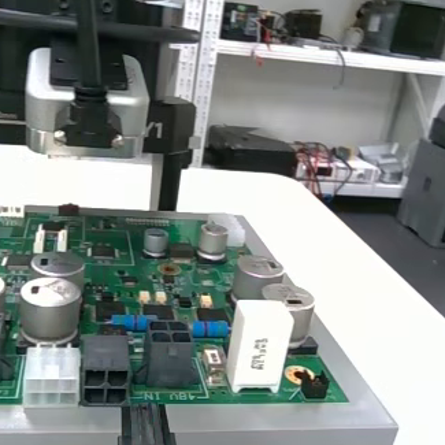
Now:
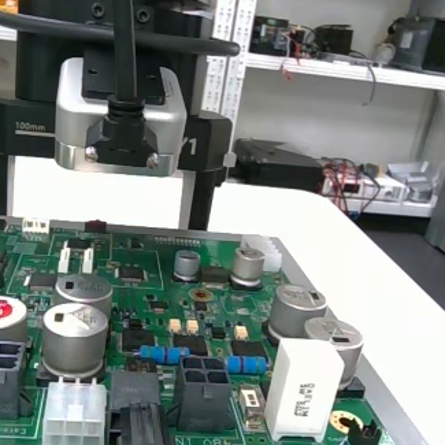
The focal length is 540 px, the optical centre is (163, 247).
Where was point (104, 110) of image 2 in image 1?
[71, 96]
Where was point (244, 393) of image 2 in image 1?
[207, 353]
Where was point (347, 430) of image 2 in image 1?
[300, 382]
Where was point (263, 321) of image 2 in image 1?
[227, 290]
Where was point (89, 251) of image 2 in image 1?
[63, 232]
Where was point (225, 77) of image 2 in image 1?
[197, 64]
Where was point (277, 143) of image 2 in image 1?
[250, 128]
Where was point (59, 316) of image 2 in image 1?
[35, 289]
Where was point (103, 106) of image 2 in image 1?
[69, 92]
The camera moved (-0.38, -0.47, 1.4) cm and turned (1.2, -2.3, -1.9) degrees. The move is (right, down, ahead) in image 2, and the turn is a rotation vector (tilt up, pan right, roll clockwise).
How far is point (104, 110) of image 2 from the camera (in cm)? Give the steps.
In image 1: (71, 96)
Lens distortion: small
Without the rotation = (71, 96) rotated by (-1.2, 2.3, 1.9) degrees = (98, 106)
Parallax in x = 98 - 104 = -6 px, too small to triangulate
Depth by eye ≈ 17.9 cm
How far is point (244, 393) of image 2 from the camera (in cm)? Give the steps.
In image 1: (207, 353)
Lens distortion: small
Without the rotation = (207, 353) rotated by (-1.2, 2.3, 1.9) degrees = (225, 367)
Parallax in y = 367 - 393 = -26 px
Pixels from centre = 367 - 247 = 120 px
Depth = (focal length × move down - pixels from centre × move ahead) / parallax = (540 × (-0.47) - 120 × 1.4) / (-26) = (-253.8 - 168) / (-26) = -421.8 / (-26) = 16.2 cm
